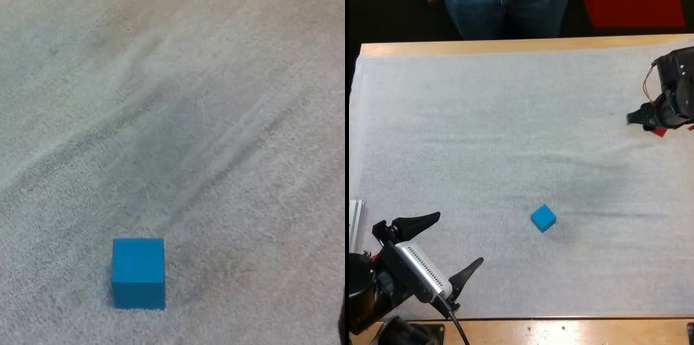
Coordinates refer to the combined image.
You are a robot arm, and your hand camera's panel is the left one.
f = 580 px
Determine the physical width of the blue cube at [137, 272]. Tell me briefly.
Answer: About 0.040 m.
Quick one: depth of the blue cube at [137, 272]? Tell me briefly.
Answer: 0.425 m from the camera.
